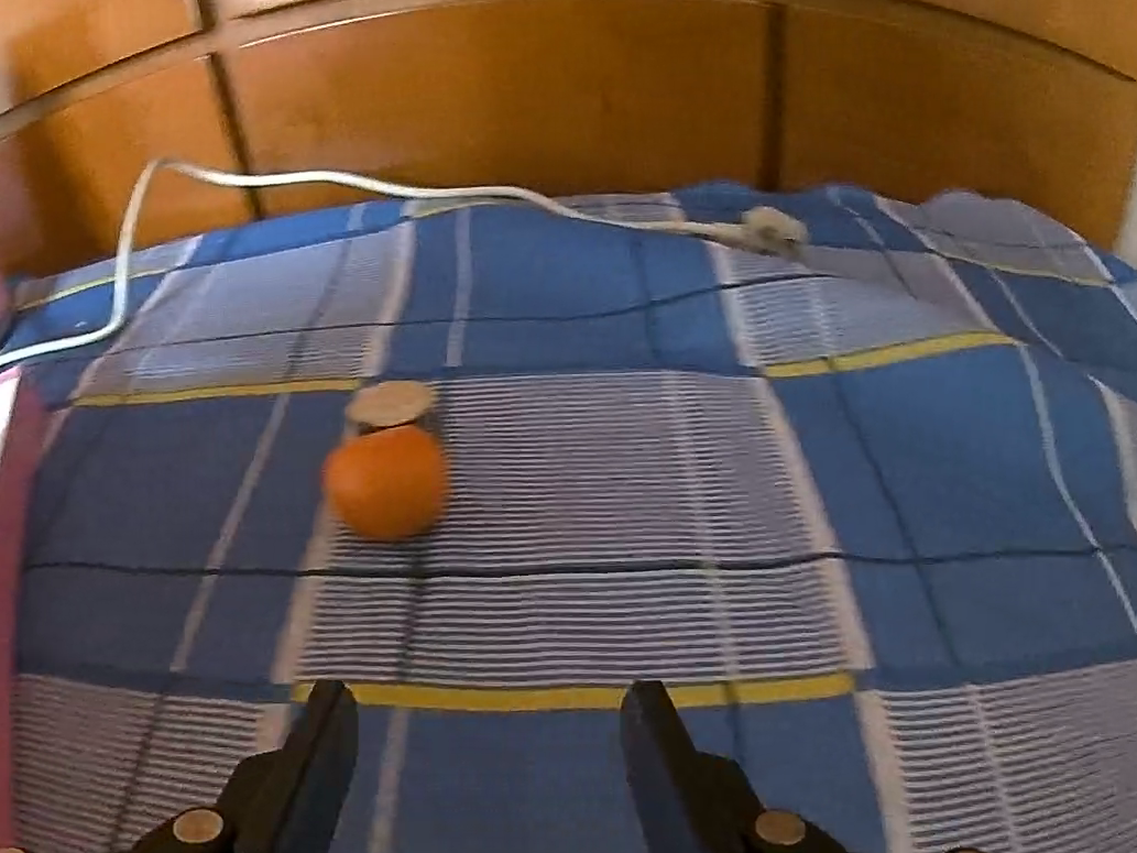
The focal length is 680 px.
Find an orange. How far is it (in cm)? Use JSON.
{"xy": [382, 479], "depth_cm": 21.3}
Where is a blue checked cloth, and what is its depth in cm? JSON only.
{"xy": [957, 534], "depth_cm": 20.5}
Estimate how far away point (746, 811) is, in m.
0.078
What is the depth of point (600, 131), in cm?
41.6
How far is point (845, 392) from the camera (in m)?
0.262
